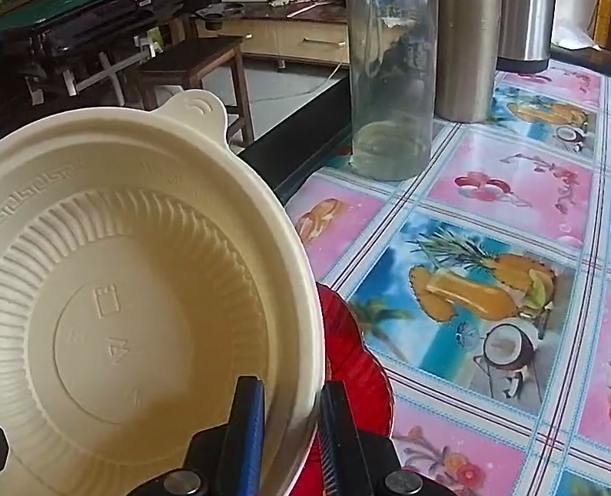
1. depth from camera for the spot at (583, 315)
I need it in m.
0.255 metres.
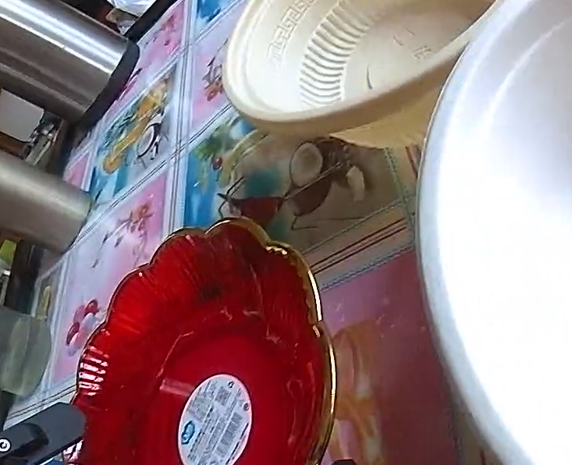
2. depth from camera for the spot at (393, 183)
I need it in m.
0.176 metres.
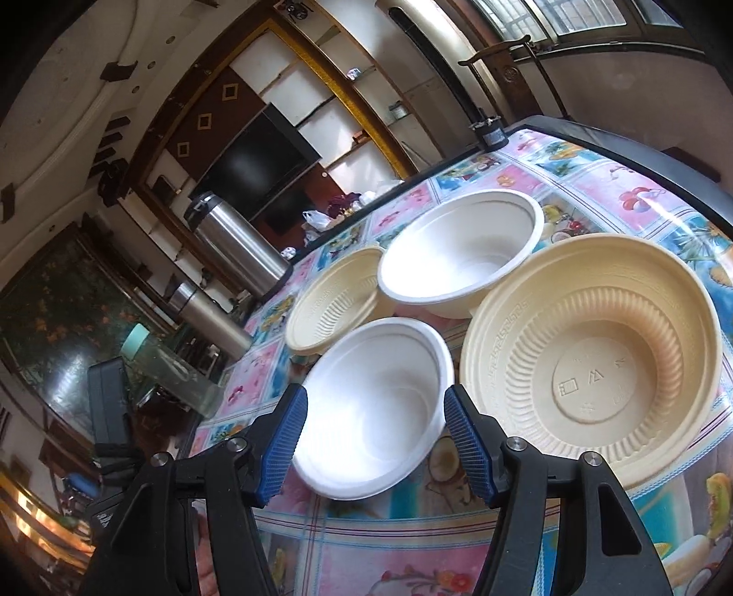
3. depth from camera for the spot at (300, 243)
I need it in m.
2.669 metres.
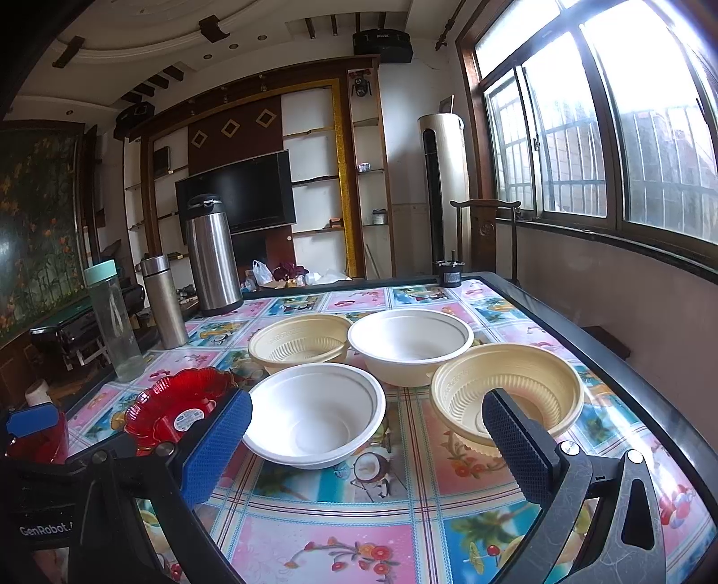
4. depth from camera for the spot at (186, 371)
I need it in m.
0.318 metres.
